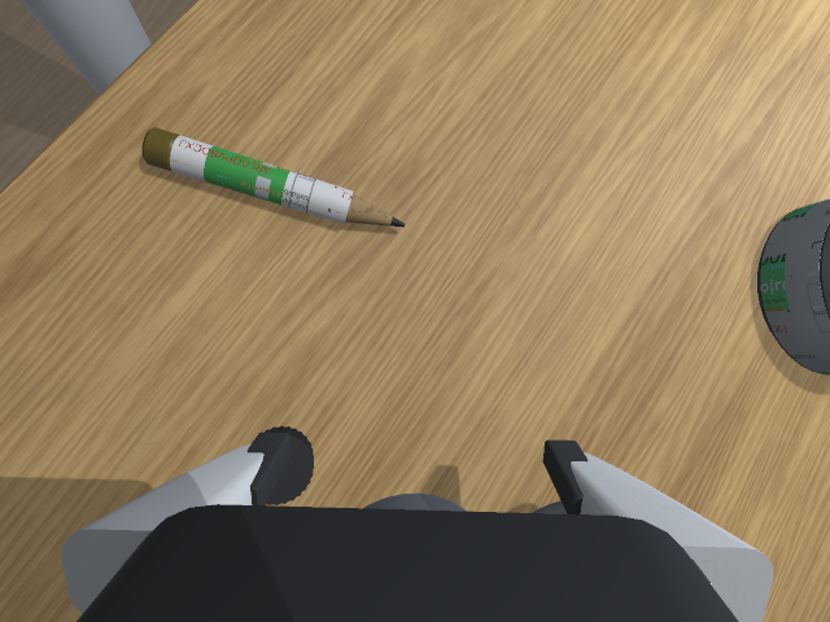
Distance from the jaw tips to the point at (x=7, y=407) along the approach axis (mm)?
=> Close to 18 mm.
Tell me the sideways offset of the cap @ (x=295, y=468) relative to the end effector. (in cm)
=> 4.1 cm left, approximately.
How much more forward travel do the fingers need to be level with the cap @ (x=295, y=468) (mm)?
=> Estimated 20 mm.
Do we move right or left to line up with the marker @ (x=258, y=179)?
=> I'd say left.
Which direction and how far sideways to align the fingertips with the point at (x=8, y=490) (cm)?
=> 12.9 cm left, approximately.
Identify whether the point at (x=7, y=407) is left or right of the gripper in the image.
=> I'm going with left.
